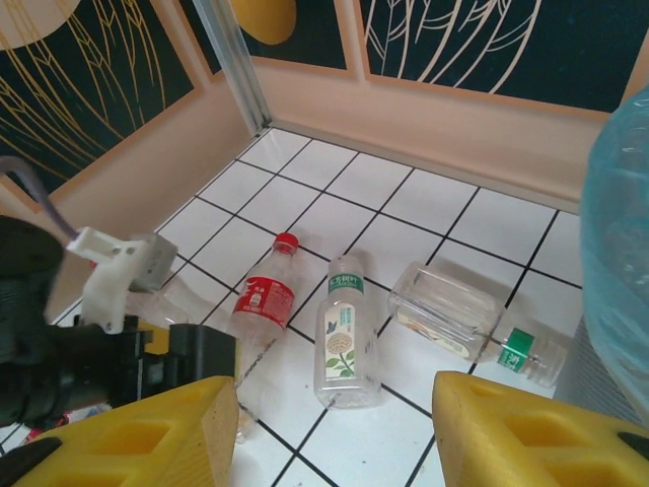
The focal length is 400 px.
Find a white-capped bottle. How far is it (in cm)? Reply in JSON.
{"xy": [346, 370], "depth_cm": 36.2}
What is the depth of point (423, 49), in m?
0.494
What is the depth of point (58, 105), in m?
0.544
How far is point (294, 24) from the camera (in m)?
0.595
